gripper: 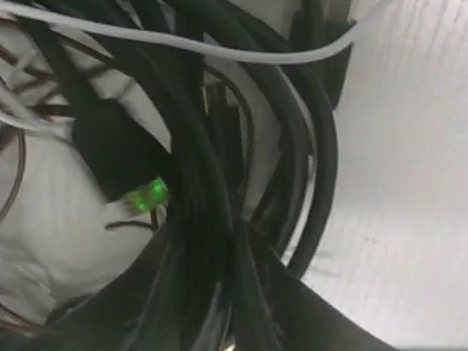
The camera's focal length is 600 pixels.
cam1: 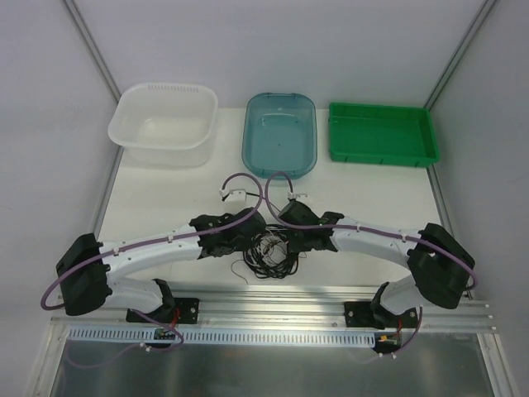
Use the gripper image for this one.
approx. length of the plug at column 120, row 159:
28 mm
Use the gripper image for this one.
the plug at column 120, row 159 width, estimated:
17 mm
